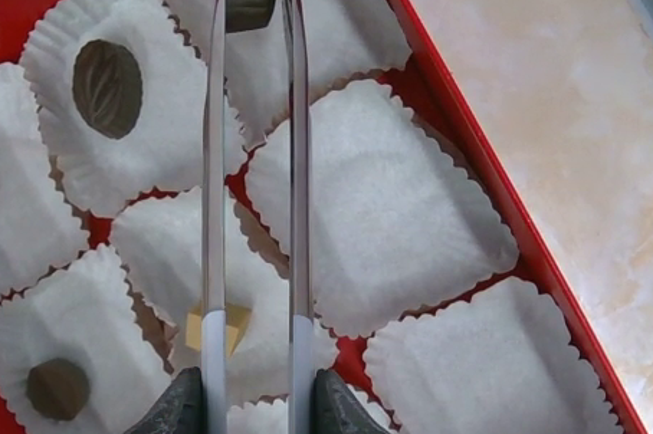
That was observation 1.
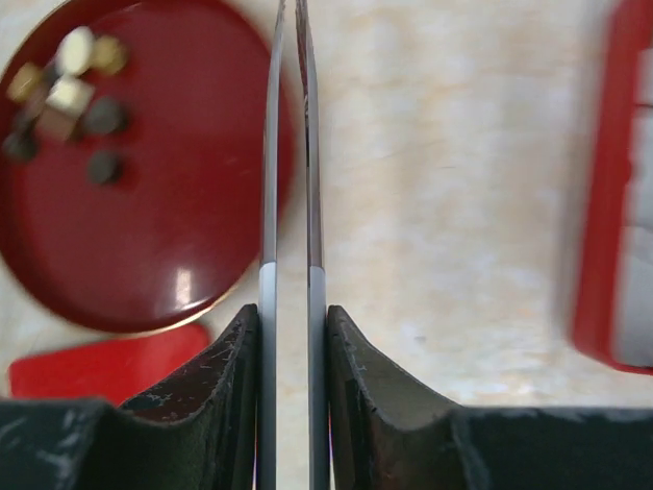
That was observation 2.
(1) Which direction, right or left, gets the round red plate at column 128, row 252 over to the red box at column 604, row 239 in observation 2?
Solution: Right
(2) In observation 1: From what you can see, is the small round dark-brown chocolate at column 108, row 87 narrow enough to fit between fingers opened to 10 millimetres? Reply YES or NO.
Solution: NO
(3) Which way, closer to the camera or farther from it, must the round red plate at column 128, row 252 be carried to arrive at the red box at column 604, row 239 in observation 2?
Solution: Closer
